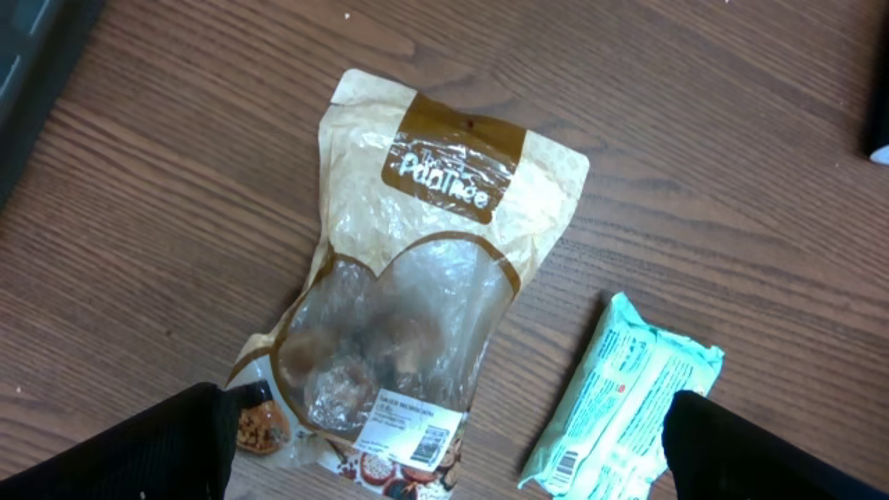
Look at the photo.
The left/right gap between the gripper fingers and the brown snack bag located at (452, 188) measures 0.4 centimetres right.
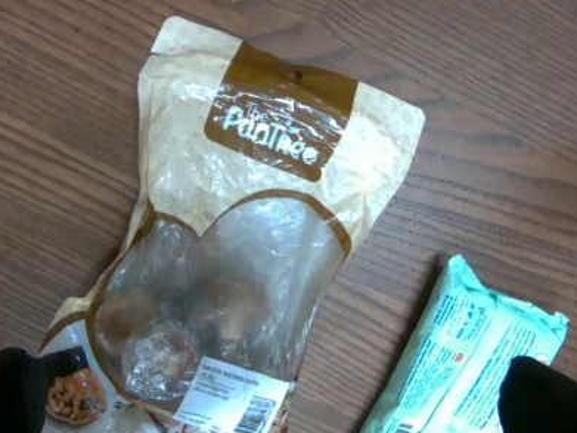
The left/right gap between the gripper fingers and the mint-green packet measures 9.1 centimetres right.
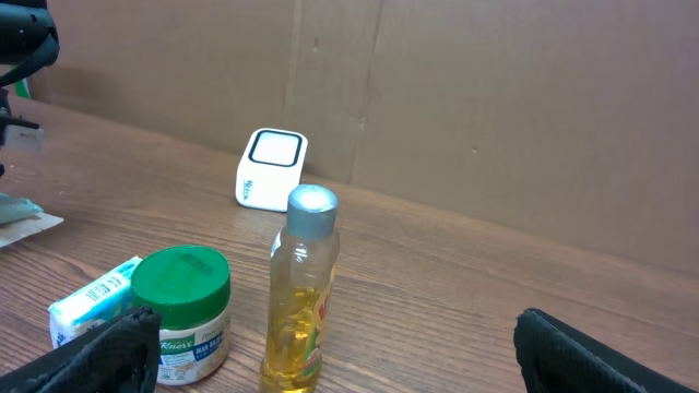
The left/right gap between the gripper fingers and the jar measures 11.6 centimetres left.
